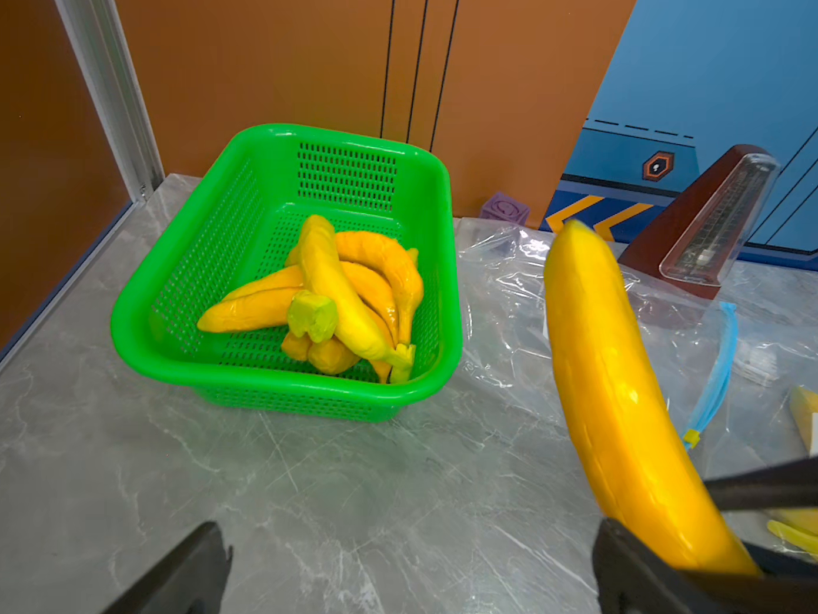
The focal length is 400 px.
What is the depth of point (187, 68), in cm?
50.1
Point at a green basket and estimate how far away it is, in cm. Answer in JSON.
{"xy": [289, 172], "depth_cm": 53.3}
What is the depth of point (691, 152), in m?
0.576
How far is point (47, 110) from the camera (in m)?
0.420
